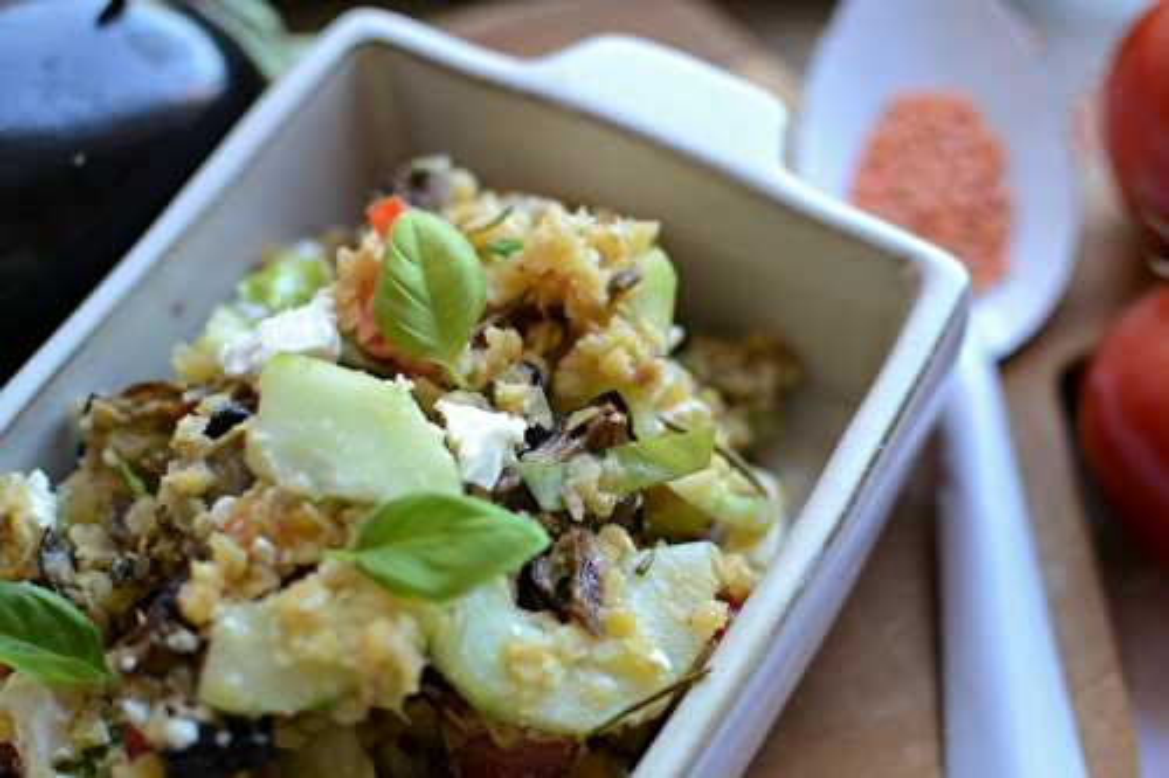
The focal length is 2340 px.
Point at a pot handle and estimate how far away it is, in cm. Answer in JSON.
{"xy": [669, 96], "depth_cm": 43.0}
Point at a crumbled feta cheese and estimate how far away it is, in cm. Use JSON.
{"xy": [286, 337], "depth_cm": 36.5}
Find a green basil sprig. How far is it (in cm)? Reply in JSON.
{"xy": [443, 545], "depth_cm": 32.6}
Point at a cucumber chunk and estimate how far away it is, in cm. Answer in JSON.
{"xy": [344, 435], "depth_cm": 34.0}
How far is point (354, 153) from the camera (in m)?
0.45
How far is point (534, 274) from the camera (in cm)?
37.9
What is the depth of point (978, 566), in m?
0.42
